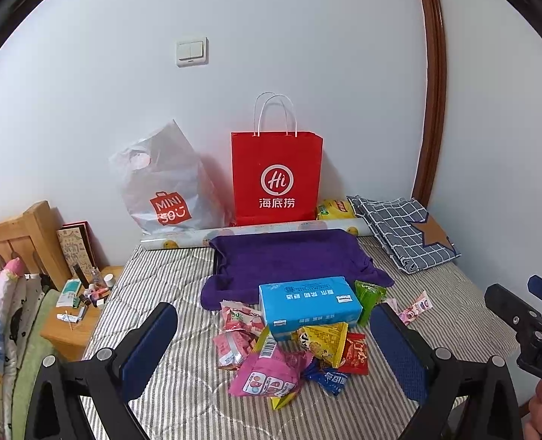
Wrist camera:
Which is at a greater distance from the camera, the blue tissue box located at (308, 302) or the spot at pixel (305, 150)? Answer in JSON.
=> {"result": "spot at pixel (305, 150)"}
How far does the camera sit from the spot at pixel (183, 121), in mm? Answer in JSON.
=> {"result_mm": 592}
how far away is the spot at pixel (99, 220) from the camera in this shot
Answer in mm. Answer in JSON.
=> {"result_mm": 673}
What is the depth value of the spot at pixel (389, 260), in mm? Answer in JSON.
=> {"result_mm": 541}
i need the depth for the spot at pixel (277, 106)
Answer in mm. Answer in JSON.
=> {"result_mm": 617}
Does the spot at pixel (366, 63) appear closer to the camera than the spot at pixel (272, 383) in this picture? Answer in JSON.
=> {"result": false}
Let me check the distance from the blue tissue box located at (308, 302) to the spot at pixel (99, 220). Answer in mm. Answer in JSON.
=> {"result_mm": 771}
